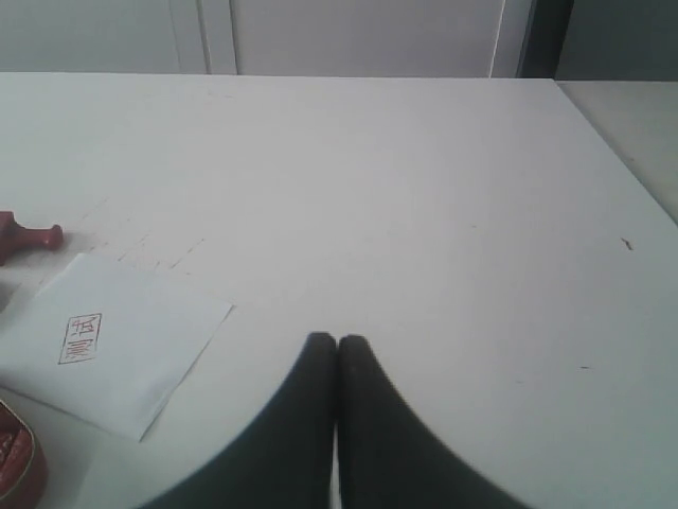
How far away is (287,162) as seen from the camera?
51.0 cm

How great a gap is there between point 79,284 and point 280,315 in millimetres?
151

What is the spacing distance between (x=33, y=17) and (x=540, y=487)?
91.1cm

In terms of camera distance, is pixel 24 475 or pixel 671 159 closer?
pixel 24 475

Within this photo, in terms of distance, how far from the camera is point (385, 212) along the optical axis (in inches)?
17.30

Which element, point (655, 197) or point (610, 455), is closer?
point (610, 455)

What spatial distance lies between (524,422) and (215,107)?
48.4cm

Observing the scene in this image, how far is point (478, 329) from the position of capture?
33.4 cm

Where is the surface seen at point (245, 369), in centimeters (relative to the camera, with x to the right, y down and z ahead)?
(-5.5, 8.3, 31.3)

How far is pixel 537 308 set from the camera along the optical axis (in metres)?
0.35

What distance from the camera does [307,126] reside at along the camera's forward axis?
573mm

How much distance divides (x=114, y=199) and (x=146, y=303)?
0.14 m

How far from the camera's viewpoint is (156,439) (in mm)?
279

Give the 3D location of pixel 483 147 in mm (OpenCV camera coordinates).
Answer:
(147, -83, 524)

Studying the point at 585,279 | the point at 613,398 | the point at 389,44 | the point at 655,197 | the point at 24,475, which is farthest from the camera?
the point at 389,44

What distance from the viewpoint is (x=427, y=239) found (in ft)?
1.34

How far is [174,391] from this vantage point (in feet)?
0.99

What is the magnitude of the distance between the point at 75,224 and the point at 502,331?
0.34 m

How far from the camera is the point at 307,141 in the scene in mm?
546

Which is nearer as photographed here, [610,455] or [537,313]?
[610,455]

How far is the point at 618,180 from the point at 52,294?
47.0cm

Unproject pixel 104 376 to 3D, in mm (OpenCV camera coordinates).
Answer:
(-138, 87, 313)

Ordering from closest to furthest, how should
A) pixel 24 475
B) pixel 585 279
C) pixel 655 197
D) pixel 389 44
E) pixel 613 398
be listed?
pixel 24 475 < pixel 613 398 < pixel 585 279 < pixel 655 197 < pixel 389 44
